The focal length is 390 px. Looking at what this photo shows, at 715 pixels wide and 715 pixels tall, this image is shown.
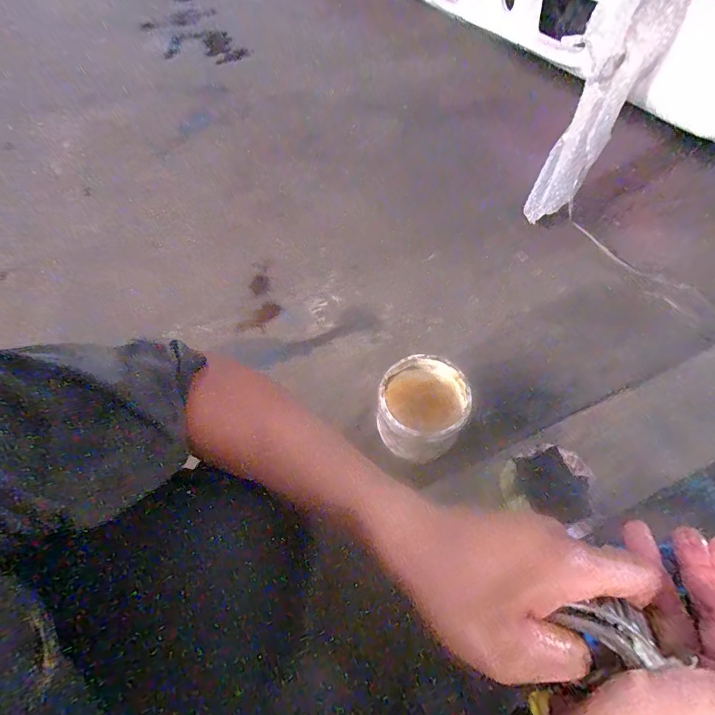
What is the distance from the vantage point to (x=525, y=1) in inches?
40.60

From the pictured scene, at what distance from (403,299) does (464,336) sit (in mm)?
177

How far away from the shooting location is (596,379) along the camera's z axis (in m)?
0.88

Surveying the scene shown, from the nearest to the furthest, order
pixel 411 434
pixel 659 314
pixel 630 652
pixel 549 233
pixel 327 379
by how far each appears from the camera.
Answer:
pixel 630 652 < pixel 411 434 < pixel 327 379 < pixel 659 314 < pixel 549 233

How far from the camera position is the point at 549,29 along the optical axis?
1.06m

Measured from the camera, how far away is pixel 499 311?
0.95m

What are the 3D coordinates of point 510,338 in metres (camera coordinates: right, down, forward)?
(0.361, -0.044, 0.907)

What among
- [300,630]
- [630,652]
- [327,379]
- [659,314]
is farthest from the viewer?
[659,314]

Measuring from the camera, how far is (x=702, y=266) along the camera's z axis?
114.7cm

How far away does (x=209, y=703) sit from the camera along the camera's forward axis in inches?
9.58

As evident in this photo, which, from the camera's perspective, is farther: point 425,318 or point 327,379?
point 425,318

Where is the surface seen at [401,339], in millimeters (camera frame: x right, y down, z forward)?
(102, -42, 886)

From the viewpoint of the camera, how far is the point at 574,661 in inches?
7.11

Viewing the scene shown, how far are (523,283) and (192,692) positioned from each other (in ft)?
3.32

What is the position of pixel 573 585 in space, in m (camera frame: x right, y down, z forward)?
(0.104, 0.110, 0.185)

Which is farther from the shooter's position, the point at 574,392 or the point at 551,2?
the point at 551,2

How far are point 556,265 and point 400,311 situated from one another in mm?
459

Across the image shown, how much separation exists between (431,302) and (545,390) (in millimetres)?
331

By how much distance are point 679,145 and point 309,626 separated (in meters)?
1.33

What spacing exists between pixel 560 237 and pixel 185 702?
119.4 cm

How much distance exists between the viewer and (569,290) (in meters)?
0.98

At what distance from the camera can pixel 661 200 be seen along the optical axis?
1.08 m

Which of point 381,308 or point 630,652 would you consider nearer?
point 630,652
